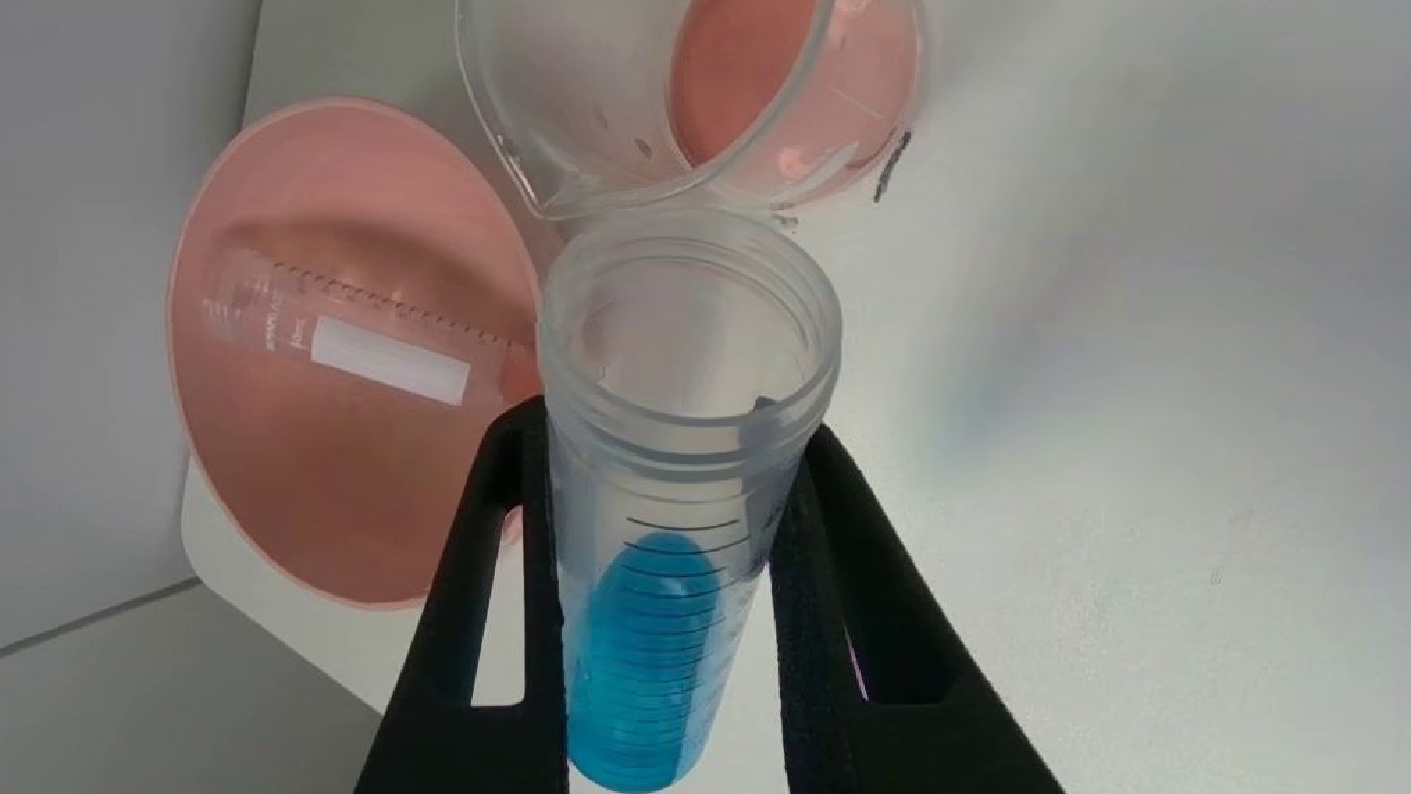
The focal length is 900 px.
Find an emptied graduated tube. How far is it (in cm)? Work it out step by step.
Position in the image: (355, 339)
Endpoints: (212, 286), (513, 388)
Apparent span = √((513 − 212)² + (388 − 286)²) = 318 px
Real span ≈ 10.2 cm
Distance = focal length × real span ÷ apparent span = 900 × 10.2 ÷ 318 = 28.9 cm
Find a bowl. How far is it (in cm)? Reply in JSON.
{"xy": [302, 522], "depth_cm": 30.5}
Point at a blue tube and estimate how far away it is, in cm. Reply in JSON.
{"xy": [677, 522], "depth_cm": 10.5}
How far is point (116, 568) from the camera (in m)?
0.410
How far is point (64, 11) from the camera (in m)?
0.286
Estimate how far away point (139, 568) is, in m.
0.424
